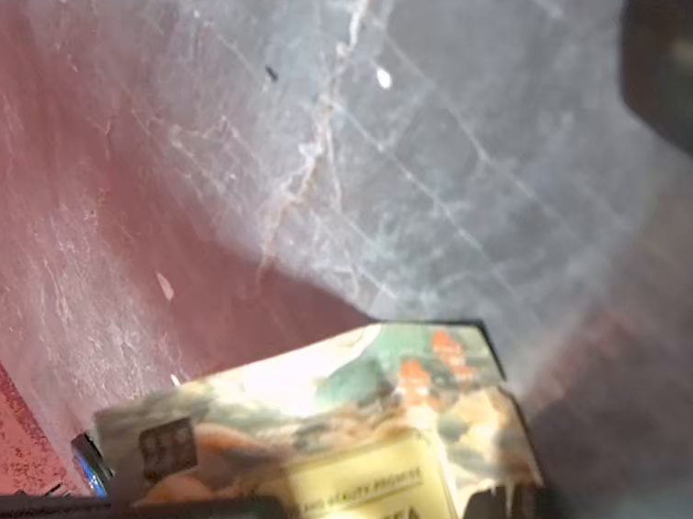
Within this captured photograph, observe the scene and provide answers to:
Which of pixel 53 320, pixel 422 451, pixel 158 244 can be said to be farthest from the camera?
pixel 53 320

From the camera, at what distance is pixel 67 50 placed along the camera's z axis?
167mm

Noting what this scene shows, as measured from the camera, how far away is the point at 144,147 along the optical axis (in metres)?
0.157

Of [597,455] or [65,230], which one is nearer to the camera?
[597,455]

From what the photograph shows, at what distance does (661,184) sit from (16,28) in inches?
7.30

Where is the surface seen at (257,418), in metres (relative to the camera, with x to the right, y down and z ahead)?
(-0.014, 0.025, 0.121)

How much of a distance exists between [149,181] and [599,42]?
0.131 m

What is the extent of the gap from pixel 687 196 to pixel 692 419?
0.086ft

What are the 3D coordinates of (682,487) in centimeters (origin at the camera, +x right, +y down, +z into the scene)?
(4.1, 2.6, 7.1)

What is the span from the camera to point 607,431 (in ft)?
0.253

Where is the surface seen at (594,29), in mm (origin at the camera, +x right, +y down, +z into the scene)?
(23, -20, 53)

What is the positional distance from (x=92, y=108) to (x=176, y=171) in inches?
1.52

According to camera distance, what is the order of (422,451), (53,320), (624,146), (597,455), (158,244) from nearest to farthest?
(624,146) → (597,455) → (422,451) → (158,244) → (53,320)

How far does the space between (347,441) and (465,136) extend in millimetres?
62

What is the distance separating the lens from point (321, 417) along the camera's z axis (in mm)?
117

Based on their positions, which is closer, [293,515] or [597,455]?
[597,455]

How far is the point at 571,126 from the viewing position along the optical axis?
0.060 meters

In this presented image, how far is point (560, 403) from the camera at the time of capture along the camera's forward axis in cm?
8.2

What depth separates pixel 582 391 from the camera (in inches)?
3.04

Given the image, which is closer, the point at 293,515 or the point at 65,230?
the point at 293,515

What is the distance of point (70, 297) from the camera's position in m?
0.295

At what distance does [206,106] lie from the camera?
12.3 centimetres

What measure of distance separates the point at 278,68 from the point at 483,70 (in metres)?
0.042
